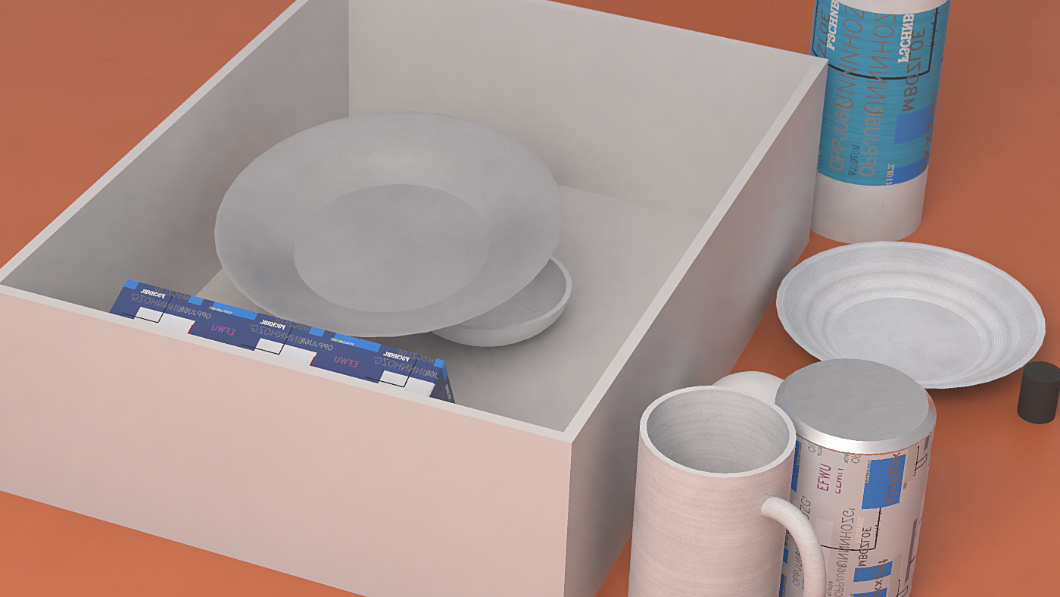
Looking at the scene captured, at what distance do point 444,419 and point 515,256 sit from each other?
8.07 inches

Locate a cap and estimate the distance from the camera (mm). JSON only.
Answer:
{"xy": [1039, 392], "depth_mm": 1351}

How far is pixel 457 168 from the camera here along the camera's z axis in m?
1.40

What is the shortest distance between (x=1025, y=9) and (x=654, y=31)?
1.351ft

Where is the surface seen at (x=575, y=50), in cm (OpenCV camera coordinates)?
(2.7, -14.4, 149.6)

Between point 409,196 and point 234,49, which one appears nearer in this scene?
point 409,196

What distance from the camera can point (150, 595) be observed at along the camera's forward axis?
1219 millimetres

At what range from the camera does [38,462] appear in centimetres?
126.3

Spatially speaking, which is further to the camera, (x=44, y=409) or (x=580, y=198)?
(x=580, y=198)

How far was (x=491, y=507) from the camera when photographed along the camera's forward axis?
1166 mm

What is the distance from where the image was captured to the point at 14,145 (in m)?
1.57

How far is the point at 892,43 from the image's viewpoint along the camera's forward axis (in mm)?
1437

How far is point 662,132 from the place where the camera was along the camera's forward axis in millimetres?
1502

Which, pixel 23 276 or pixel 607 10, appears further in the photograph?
pixel 607 10

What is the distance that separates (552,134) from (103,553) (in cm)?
42.3

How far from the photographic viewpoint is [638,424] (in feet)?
4.04

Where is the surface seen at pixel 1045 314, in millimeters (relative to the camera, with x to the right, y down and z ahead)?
(291, 9, 1452)

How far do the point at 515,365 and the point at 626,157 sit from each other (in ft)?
0.63
